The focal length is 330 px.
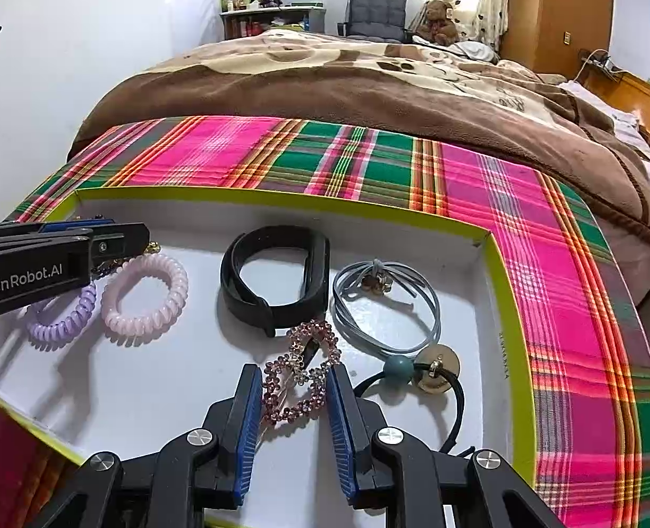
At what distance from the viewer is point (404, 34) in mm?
1986

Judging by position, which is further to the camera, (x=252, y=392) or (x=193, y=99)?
(x=193, y=99)

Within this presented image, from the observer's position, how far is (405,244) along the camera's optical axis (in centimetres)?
17.3

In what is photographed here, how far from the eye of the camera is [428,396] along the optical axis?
0.127 metres

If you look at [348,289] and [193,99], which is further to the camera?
[193,99]

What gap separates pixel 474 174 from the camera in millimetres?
276

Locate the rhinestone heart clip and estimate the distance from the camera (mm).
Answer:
(302, 378), 126 mm

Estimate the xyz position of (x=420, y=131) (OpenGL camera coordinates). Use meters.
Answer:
(0.188, 0.257, -0.575)

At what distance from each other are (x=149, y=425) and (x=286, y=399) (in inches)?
2.36

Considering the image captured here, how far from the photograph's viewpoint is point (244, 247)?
0.172 m

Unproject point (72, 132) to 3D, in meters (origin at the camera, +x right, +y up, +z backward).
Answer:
(-1.168, 0.671, -1.108)

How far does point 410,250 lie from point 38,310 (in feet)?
0.738

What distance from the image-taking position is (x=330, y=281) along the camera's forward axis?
16.8 cm

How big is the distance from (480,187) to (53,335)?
1.081 ft

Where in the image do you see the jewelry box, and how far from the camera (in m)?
[500,277], 0.141 m

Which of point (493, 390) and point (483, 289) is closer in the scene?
point (493, 390)

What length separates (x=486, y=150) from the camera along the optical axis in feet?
1.798

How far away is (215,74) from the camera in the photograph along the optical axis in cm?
68.7

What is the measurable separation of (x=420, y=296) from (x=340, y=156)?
16.3cm
